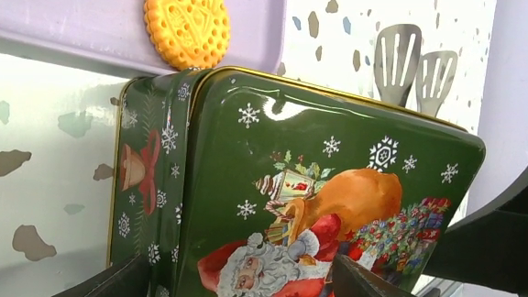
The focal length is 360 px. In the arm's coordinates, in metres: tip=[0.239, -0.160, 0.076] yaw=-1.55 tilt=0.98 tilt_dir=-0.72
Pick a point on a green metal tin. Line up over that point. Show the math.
Green metal tin: pixel (304, 172)
Going straight down, the gripper lands at: (220, 255)
Gap right in the image ≈ 0.030 m
Gap up in the image ≈ 0.035 m
Image right, in the arm's axes = (cos(yaw), sin(yaw)) = (cos(-1.55), sin(-1.55)) = (0.021, -1.000)
Image up, in the arm's axes = (-sin(yaw), cos(yaw)) = (1.000, 0.021)
Move = gap right × image right + gap up × image up = 0.030 × (0.021, -1.000) + 0.035 × (1.000, 0.021) = (0.036, -0.029) m
New position = tip + move = (0.239, -0.160) + (0.036, -0.029) = (0.275, -0.189) m
Length of the move = √(0.036² + (-0.029)²) = 0.046 m
Already lined up (within 0.02 m)? 0.046 ≥ 0.02, so no
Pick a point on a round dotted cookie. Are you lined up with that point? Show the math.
Round dotted cookie: pixel (186, 16)
Going straight down, the gripper lands at: (220, 255)
Gap right in the image ≈ 0.014 m, ignoring height (the point only appears left of the landing spot because of the viewpoint)
Gap up in the image ≈ 0.109 m
Image right, in the arm's axes = (cos(yaw), sin(yaw)) = (cos(-1.55), sin(-1.55)) = (0.021, -1.000)
Image up, in the arm's axes = (-sin(yaw), cos(yaw)) = (1.000, 0.021)
Move = gap right × image right + gap up × image up = 0.014 × (0.021, -1.000) + 0.109 × (1.000, 0.021) = (0.109, -0.012) m
New position = tip + move = (0.239, -0.160) + (0.109, -0.012) = (0.348, -0.172) m
Length of the move = √(0.109² + (-0.012)²) = 0.110 m
Lined up (within 0.02 m)? 0.110 ≥ 0.02, so no
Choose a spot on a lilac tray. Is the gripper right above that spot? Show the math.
Lilac tray: pixel (74, 23)
Going straight down, the gripper lands at: (220, 255)
Gap right in the image ≈ -0.035 m
Gap up in the image ≈ 0.097 m
Image right, in the arm's axes = (cos(yaw), sin(yaw)) = (cos(-1.55), sin(-1.55)) = (0.021, -1.000)
Image up, in the arm's axes = (-sin(yaw), cos(yaw)) = (1.000, 0.021)
Move = gap right × image right + gap up × image up = -0.035 × (0.021, -1.000) + 0.097 × (1.000, 0.021) = (0.096, 0.037) m
New position = tip + move = (0.239, -0.160) + (0.096, 0.037) = (0.335, -0.123) m
Length of the move = √(0.096² + 0.037²) = 0.103 m
Lined up (within 0.02 m)? 0.103 ≥ 0.02, so no
